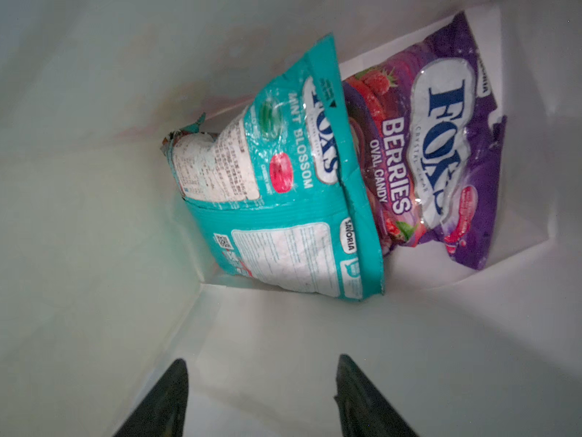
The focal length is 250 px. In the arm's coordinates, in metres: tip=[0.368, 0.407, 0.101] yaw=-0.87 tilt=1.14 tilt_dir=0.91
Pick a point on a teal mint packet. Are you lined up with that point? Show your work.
Teal mint packet: at (280, 211)
Going straight down, the gripper lands at: (310, 389)
Offset right in the image: about 0.009 m (as if seen from straight overhead; perspective puts the point's pixel left of the landing spot)
Offset up in the image: about 0.082 m
Image right, in the arm's axes = (cos(yaw), sin(yaw)) = (cos(-0.87), sin(-0.87)) = (0.645, -0.764)
Image up, in the arm's axes = (-sin(yaw), cos(yaw)) = (0.764, 0.645)
Move = offset right * image right + offset up * image up = 0.009 * (0.645, -0.764) + 0.082 * (0.764, 0.645) = (0.068, 0.046) m
Target = tip + move = (0.368, 0.407) + (0.068, 0.046) = (0.436, 0.453) m
Distance to move = sqrt(0.068^2 + 0.046^2) = 0.082 m
Lined up (within 0.02 m)? 0.082 >= 0.02, so no
